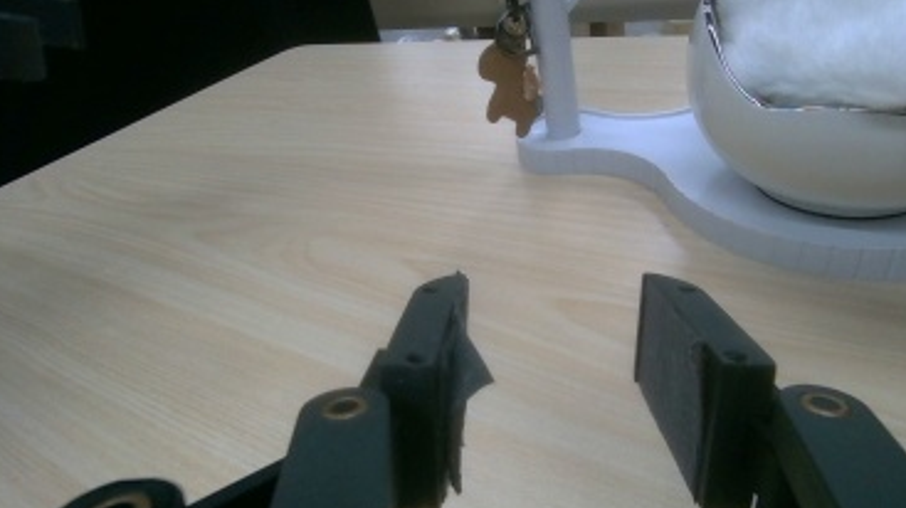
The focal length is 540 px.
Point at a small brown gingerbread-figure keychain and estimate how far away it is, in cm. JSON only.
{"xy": [504, 67], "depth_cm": 29.0}
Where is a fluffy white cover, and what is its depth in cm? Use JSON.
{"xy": [857, 45], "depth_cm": 16.3}
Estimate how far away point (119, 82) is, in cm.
75.4
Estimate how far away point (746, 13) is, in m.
0.199
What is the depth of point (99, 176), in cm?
44.0
